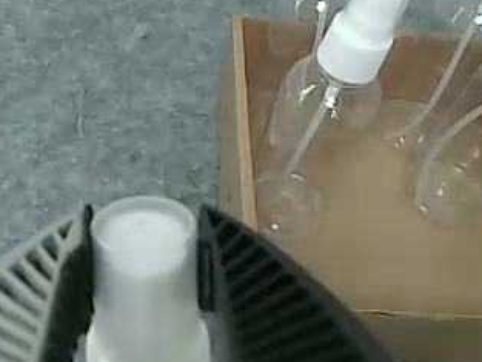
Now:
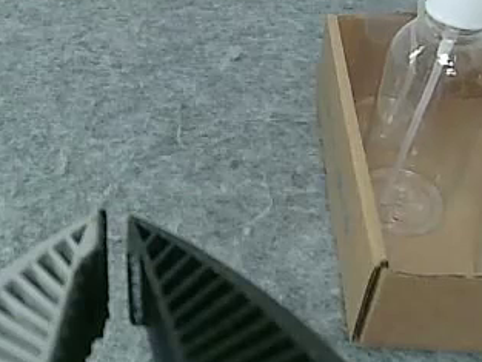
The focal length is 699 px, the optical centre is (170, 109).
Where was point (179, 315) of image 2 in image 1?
on the gripper
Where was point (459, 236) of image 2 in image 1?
[332, 239]
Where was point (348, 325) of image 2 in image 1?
hidden
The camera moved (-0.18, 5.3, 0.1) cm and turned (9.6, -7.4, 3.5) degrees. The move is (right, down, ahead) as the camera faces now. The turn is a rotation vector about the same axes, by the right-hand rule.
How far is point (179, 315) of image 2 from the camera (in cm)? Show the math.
Match in image 1: it moves with the camera, so can't triangulate
Depth ~ 10.4 cm
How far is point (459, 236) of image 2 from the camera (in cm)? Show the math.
Match in image 1: (332, 239)
Lens distortion: small
Without the rotation = (332, 239) rotated by (-9.6, 7.4, -3.5) degrees = (453, 359)
Parallax in y = 359 - 236 = 123 px
Pixels from centre = 359 - 109 = 250 px
Depth = (focal length * move down - pixels from centre * move ahead) / parallax = (699 * 5.3 - 250 * 0.1) / 123 = (3704.7 - 25) / 123 = 3679.7 / 123 = 29.9 cm
